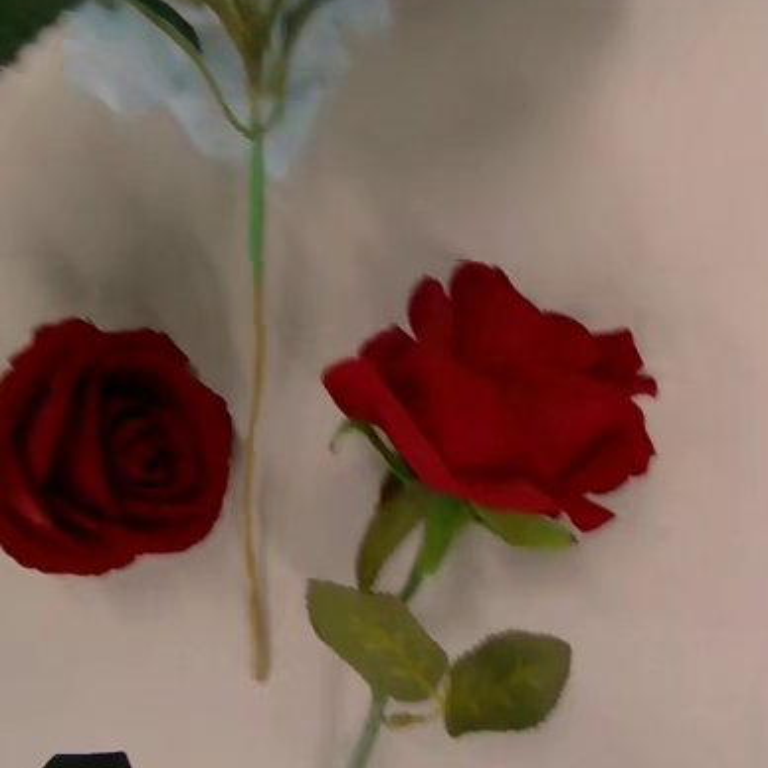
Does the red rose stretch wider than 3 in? no
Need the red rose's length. 3.3 in or so.
